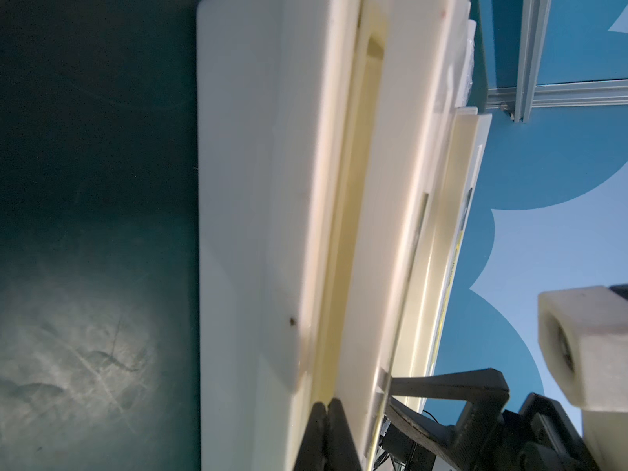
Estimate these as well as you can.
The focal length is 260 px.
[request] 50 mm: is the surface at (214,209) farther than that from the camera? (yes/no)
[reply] Yes
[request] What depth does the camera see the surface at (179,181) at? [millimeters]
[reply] 123
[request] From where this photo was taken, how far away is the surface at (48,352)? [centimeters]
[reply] 9.9
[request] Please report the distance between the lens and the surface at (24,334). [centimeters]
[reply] 9.4
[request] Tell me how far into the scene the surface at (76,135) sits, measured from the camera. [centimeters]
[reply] 9.5
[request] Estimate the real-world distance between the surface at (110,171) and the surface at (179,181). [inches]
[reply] 1.0
